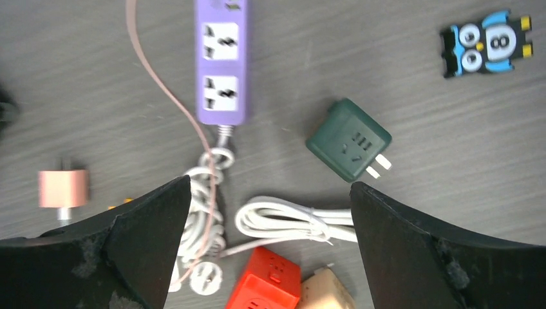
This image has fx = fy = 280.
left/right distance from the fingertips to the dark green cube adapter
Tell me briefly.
6.8 cm to the right, more or less.
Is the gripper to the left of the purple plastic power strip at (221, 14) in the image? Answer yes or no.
no
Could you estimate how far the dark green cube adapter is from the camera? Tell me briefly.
24.2 cm from the camera.
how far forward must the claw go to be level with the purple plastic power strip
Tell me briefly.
About 18.9 cm, forward only.
